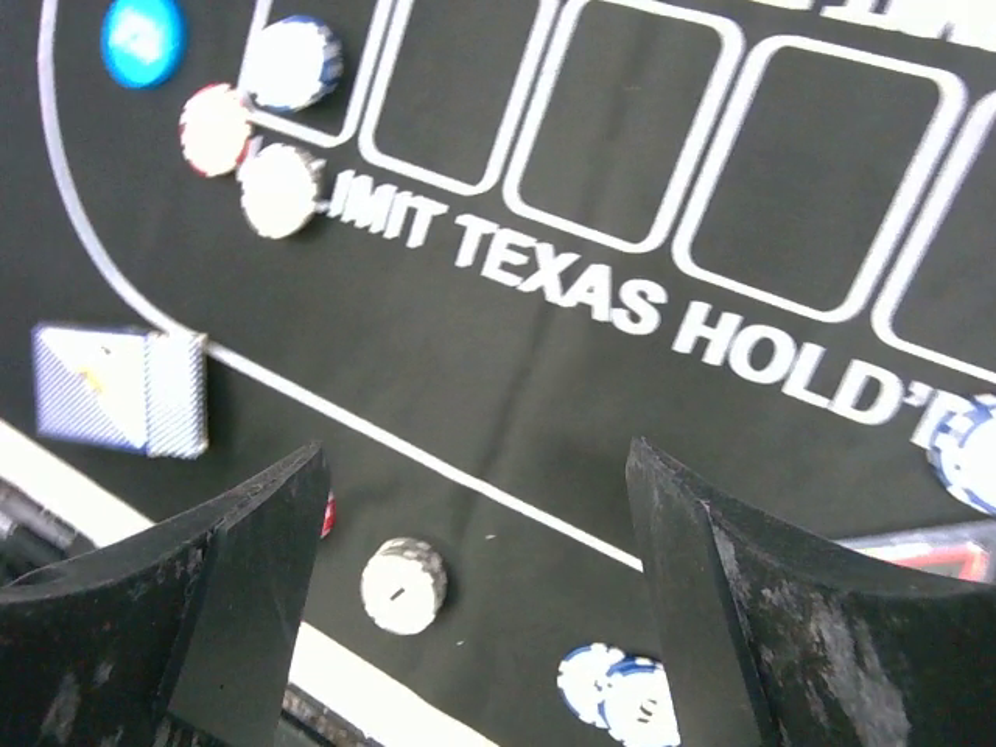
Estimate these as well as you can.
[request] Placing a thin print of this photo face down on a lightbox and looking down through the paper, which side would the blue button near (143, 39) appear on: right or left?
[reply] right
[request] Which of the image's two halves, left or right, should you print if you want the white chip near (215, 128) in the print?
[reply] left
